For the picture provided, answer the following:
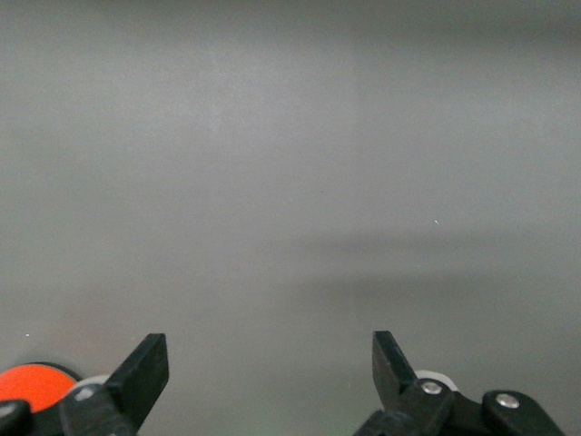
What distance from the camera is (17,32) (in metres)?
0.513

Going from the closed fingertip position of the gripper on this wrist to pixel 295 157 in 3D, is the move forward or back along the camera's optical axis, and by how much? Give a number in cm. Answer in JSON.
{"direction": "forward", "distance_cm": 38.2}

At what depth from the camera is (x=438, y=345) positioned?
604 millimetres

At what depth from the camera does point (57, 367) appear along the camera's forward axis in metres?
0.610

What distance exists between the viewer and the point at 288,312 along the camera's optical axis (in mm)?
593

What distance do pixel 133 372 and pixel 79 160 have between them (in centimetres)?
53.2

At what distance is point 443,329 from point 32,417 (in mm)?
611

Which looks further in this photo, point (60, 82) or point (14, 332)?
point (14, 332)

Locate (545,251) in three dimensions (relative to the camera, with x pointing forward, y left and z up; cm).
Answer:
(57.3, -41.4, -4.8)

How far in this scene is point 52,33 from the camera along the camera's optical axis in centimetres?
51.3

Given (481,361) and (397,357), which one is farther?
(481,361)

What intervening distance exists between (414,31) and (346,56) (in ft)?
0.345

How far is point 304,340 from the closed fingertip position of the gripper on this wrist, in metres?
0.461

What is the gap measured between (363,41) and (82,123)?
44.4cm

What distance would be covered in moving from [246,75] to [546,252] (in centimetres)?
55.7

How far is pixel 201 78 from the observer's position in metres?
0.524

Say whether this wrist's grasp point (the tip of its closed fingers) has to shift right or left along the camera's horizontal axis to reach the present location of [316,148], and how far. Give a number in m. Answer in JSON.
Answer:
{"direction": "right", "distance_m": 0.046}

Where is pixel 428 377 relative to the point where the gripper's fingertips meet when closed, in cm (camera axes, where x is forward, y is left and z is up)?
(-4.1, -5.8, 0.7)

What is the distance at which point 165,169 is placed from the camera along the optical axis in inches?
21.62

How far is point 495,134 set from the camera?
539 millimetres

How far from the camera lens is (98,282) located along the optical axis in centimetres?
58.4

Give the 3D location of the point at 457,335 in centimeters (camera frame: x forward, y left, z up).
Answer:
(60.1, -28.3, -19.5)

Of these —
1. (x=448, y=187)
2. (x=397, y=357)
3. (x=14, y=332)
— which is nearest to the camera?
(x=397, y=357)

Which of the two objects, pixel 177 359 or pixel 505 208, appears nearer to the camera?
pixel 505 208

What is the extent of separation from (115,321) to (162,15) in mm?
491

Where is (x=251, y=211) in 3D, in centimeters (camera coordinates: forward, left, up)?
(56.1, 6.7, 1.7)

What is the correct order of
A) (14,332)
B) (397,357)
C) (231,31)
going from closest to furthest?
(397,357) → (231,31) → (14,332)
